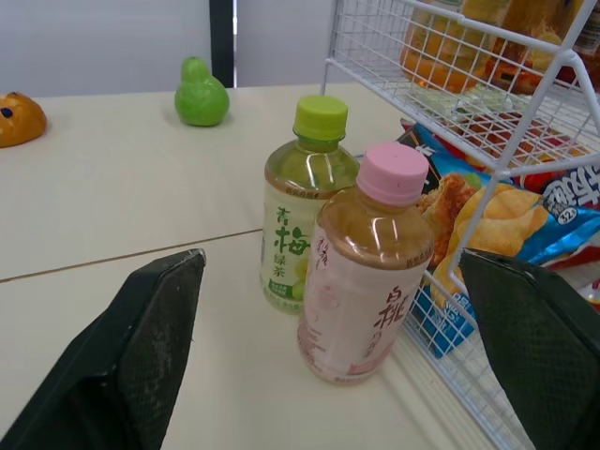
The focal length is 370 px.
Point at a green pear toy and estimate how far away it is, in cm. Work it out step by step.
Position in the image: (202, 94)
Edge pixels: (202, 59), (202, 127)
Size in pixels = 127 - 59 = 68 px
True size: about 9.0 cm
Depth = focal length * true size / size in pixels = 370 * 9.0 / 68 = 49.0 cm
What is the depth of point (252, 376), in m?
0.23
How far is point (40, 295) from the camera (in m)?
0.26
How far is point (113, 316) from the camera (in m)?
0.07
